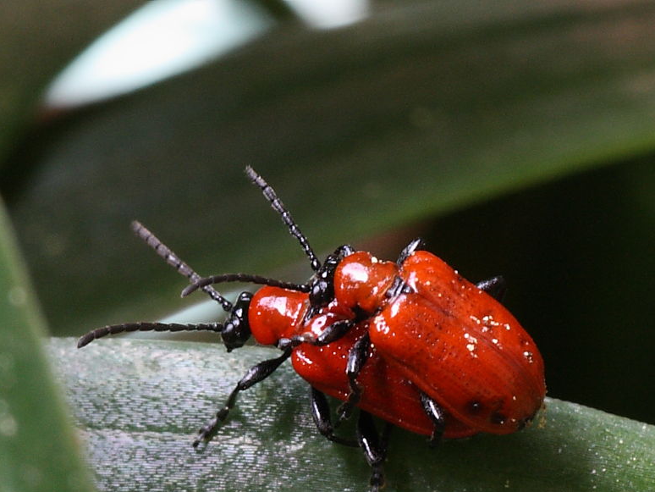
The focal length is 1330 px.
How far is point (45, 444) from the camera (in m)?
0.02
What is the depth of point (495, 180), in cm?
4.3
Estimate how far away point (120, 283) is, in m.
0.04
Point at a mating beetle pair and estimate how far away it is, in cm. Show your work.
Location: (374, 342)
Edges: (85, 334), (541, 383)
Apparent size = sqrt((541 - 85)^2 + (383 - 334)^2) = 459 px
Physical size ≈ 1.3 cm
Distance from the camera = focal length * physical size / apparent size = 1330 * 1.3 / 459 = 3.8 cm
